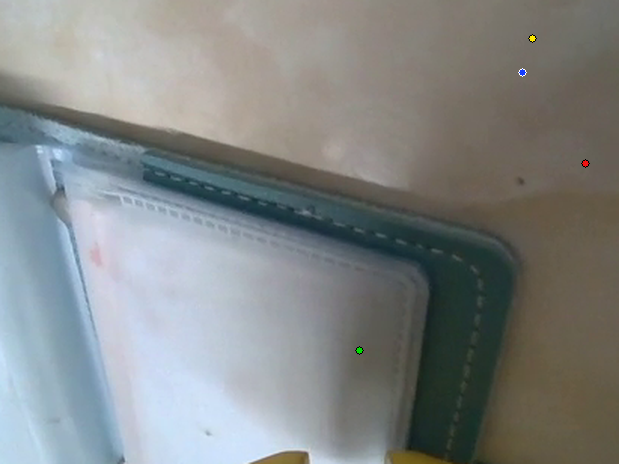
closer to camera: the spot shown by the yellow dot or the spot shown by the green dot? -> The spot shown by the yellow dot.
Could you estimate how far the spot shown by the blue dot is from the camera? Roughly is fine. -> About 62 mm.
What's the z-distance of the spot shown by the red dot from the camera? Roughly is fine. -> About 63 mm.
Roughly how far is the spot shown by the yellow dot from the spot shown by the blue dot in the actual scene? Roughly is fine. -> About 4 mm.
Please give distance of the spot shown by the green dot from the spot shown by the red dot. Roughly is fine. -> About 39 mm.
